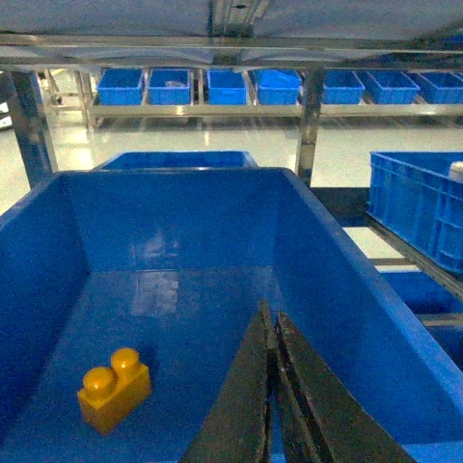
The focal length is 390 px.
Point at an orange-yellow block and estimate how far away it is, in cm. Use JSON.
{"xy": [113, 391], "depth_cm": 36.8}
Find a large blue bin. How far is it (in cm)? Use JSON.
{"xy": [155, 262], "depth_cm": 63.9}
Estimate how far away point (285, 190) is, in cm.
56.9
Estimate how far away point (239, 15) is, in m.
0.318
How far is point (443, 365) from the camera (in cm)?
22.0
